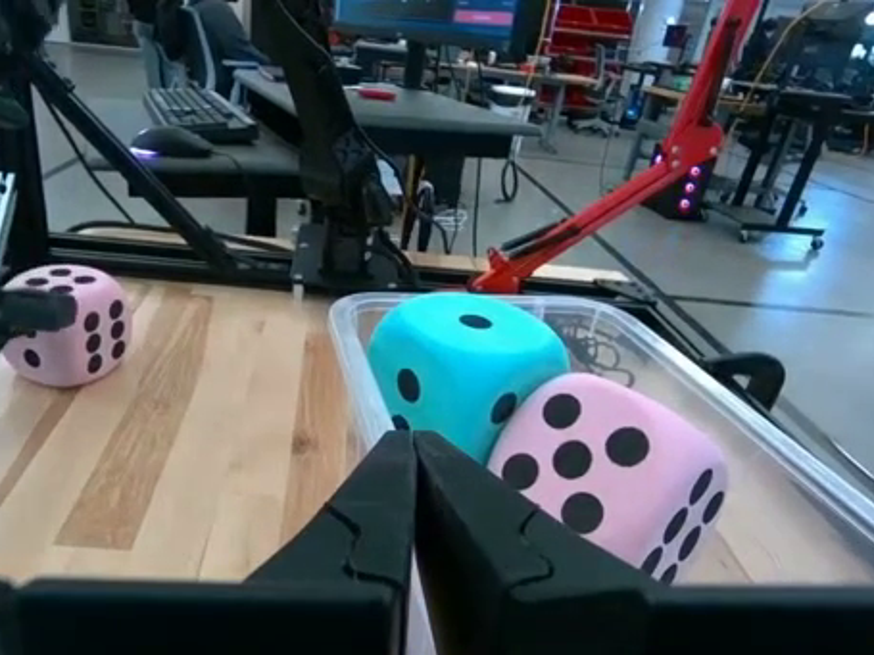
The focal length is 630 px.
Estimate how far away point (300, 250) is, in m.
0.767
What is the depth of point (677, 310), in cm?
303.5
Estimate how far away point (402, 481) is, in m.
0.084
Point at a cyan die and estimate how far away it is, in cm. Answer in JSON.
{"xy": [463, 352], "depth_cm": 29.1}
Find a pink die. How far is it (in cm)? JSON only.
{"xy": [602, 454], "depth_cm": 25.9}
